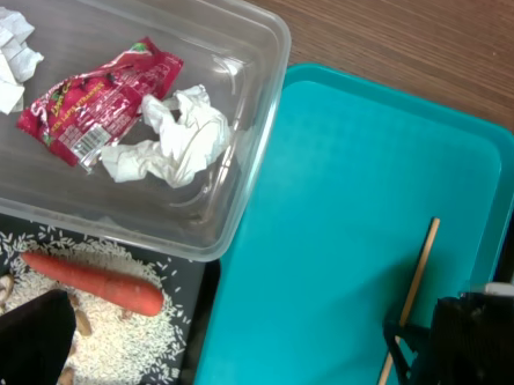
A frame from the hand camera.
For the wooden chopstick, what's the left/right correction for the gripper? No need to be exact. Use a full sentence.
Lining my fingers up with the wooden chopstick takes a sideways move of 20 cm to the right.
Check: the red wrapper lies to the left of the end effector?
yes
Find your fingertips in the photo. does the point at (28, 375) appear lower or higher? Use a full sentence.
In the photo, the point at (28, 375) appears lower than the fingertips.
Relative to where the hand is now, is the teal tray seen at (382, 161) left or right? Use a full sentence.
To line up with the teal tray, the gripper must shift right.
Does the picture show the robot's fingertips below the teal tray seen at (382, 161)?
Yes.
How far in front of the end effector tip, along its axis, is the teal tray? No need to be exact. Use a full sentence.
The fingertips would draw even with the teal tray after a forward move of 29 cm.
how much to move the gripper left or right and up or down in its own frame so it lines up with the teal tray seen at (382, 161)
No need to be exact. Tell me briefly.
It's 14 cm to the right and 9 cm down.
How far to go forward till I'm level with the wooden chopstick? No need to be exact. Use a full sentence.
The along-axis distance from the fingertips to the wooden chopstick works out to 28 cm.
